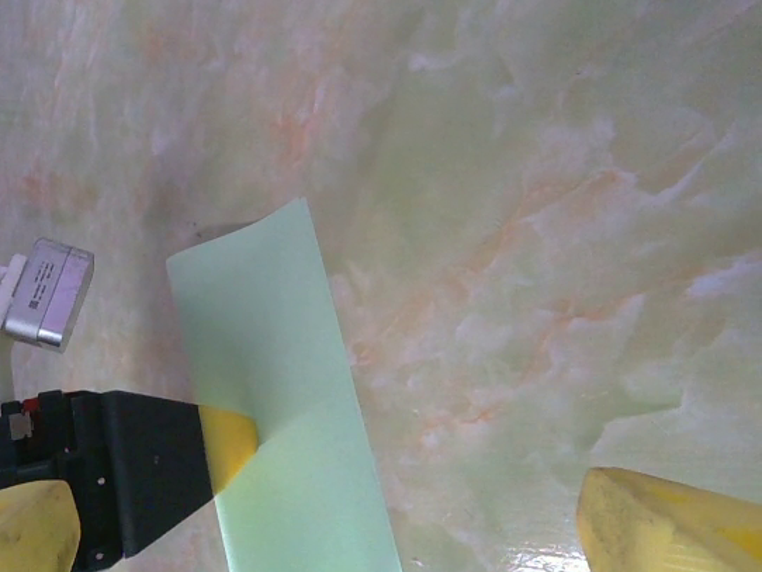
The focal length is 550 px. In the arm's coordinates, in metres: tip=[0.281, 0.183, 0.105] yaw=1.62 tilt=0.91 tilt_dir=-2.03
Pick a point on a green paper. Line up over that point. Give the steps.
Green paper: pixel (310, 547)
Where the gripper would land: (570, 401)
Error right in the image ~ -0.111 m
Error up in the image ~ -0.083 m
Image right, in the arm's axes = (cos(yaw), sin(yaw)) = (cos(1.62), sin(1.62)) = (-0.049, 0.999)
Image up, in the arm's axes = (-sin(yaw), cos(yaw)) = (-0.999, -0.049)
Move = error right * image right + error up * image up = -0.111 * (-0.049, 0.999) + (-0.083) * (-0.999, -0.049) = (0.088, -0.107) m
Goal = tip + move = (0.281, 0.183) + (0.088, -0.107) = (0.369, 0.076) m
Distance to move = sqrt(0.088**2 + (-0.107)**2) = 0.139 m
Already lined up (within 0.02 m)? 0.139 >= 0.02, so no
